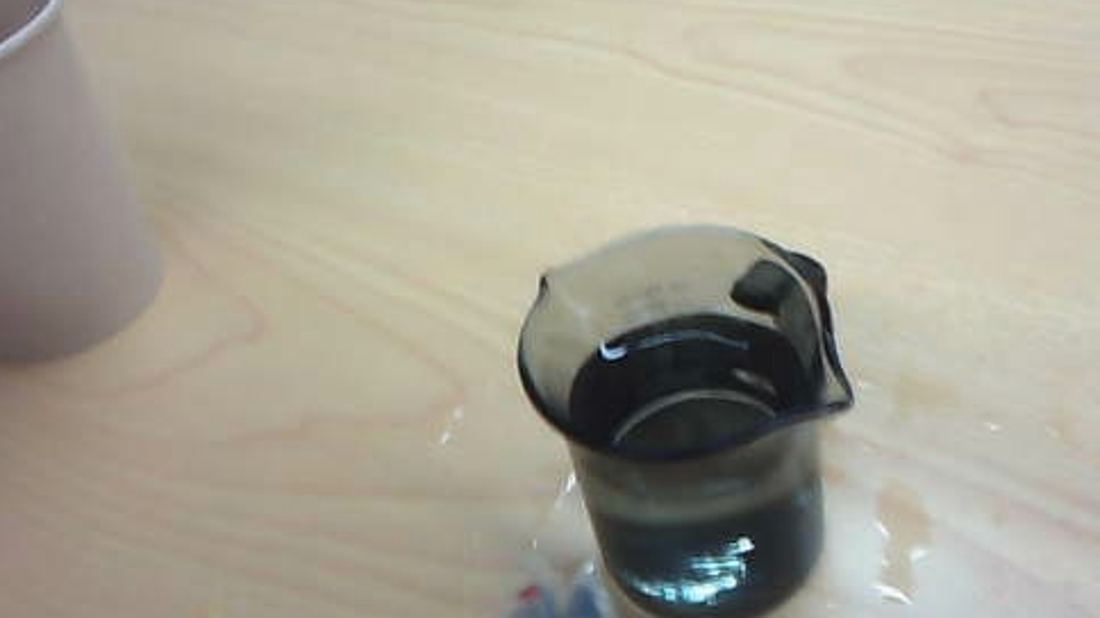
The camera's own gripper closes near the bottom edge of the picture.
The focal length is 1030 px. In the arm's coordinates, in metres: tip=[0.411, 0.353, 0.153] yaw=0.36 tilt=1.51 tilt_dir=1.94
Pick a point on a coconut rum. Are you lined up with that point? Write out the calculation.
Coconut rum: pixel (680, 396)
Where the gripper would land if lowered vertically: below the image
Offset right in the image ~ 0.002 m
Offset up in the image ~ 0.099 m
Image right, in the arm's axes = (cos(yaw), sin(yaw)) = (cos(0.36), sin(0.36)) = (0.936, 0.352)
Image up, in the arm's axes = (-sin(yaw), cos(yaw)) = (-0.352, 0.936)
Move = offset right * image right + offset up * image up = 0.002 * (0.936, 0.352) + 0.099 * (-0.352, 0.936) = (-0.033, 0.093) m
Target = tip + move = (0.411, 0.353) + (-0.033, 0.093) = (0.378, 0.446) m
Distance to move = sqrt((-0.033)**2 + 0.093**2) = 0.099 m
Lined up (within 0.02 m)? 0.099 >= 0.02, so no
